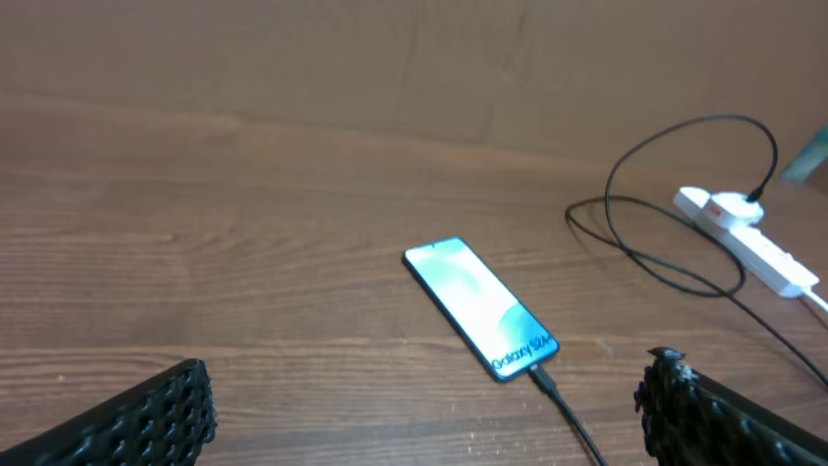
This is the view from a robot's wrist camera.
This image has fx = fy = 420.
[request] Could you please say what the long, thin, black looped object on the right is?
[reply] A cable
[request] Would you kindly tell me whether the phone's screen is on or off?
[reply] On
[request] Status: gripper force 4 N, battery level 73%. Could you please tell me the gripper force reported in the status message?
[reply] 4 N
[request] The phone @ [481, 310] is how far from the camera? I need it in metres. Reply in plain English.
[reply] I'd estimate 0.382 m.
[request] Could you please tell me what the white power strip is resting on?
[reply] A brown wooden surface
